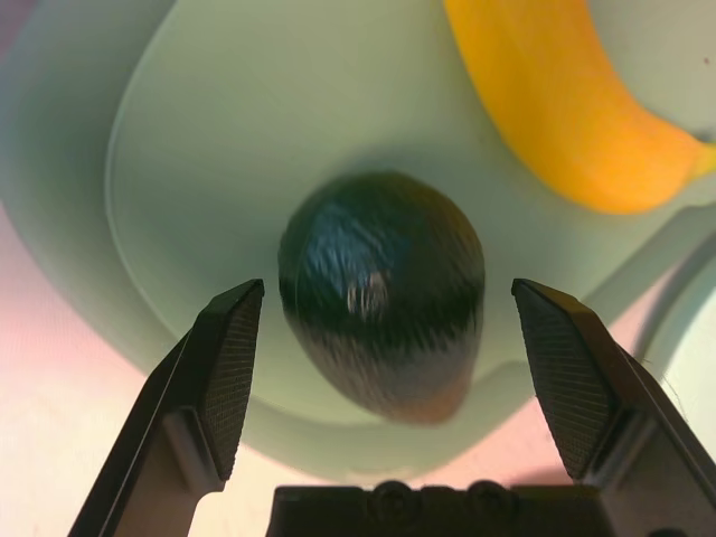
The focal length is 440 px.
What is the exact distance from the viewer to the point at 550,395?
106 millimetres

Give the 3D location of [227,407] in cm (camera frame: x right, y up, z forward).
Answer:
(-2.5, -2.9, 9.0)

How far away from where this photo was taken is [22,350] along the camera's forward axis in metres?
0.144

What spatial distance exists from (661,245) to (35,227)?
233mm

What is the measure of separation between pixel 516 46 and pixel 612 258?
0.099 meters

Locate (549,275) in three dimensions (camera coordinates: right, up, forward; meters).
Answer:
(0.079, -0.003, 0.174)

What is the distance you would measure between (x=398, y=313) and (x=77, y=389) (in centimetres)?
11.9

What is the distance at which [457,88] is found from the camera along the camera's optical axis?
0.495ft

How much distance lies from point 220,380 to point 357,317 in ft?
0.113

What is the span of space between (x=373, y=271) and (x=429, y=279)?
1.4 centimetres

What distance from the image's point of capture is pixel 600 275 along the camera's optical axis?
18.0 cm

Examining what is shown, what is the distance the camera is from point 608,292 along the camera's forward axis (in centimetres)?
18.3

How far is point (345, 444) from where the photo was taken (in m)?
0.176

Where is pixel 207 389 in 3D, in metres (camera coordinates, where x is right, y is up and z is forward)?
(-0.026, -0.022, 0.080)

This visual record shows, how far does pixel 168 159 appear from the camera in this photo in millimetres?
138

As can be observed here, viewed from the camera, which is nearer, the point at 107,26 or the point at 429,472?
the point at 107,26

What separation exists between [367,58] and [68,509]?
19.2cm

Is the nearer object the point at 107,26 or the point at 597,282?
the point at 107,26

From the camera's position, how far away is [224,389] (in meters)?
0.089

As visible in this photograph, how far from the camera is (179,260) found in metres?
0.147

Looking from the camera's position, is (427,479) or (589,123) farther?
(427,479)
